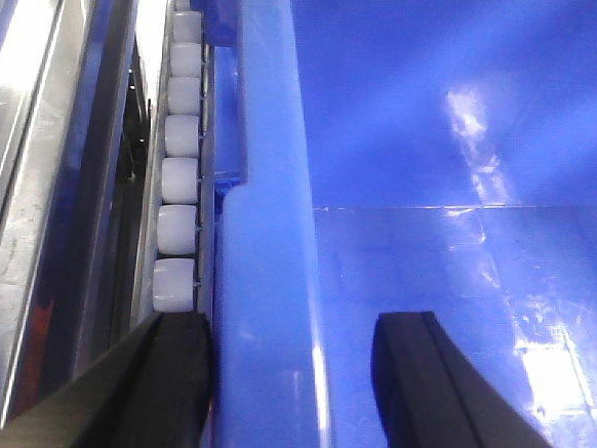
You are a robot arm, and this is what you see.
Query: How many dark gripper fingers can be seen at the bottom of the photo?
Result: Two
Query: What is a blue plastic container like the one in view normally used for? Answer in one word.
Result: Storage
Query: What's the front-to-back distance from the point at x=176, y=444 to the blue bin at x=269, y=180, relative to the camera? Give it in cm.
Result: 4.3
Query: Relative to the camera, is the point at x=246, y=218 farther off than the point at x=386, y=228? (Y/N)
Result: N
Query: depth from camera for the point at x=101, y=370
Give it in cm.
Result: 8.6
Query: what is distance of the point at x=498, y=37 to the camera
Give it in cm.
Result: 23.3
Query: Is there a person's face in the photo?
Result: No, there is no face in view.
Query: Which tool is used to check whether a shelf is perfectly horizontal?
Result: A spirit level
